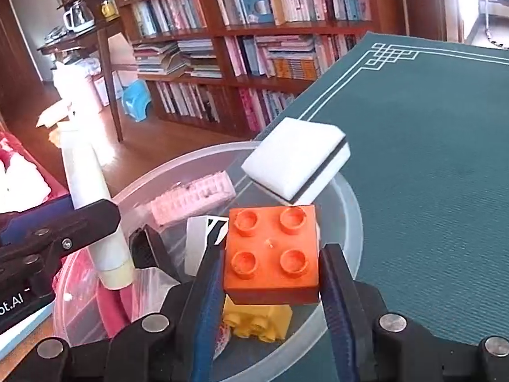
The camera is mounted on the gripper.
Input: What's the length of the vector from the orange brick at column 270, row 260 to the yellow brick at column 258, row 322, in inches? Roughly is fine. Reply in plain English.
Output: The Euclidean distance from the orange brick at column 270, row 260 to the yellow brick at column 258, row 322 measures 3 in.
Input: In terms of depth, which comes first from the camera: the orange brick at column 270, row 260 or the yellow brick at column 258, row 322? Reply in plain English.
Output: Of the orange brick at column 270, row 260 and the yellow brick at column 258, row 322, the one in front from the camera's view is the orange brick.
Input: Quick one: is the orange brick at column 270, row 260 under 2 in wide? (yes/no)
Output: Yes
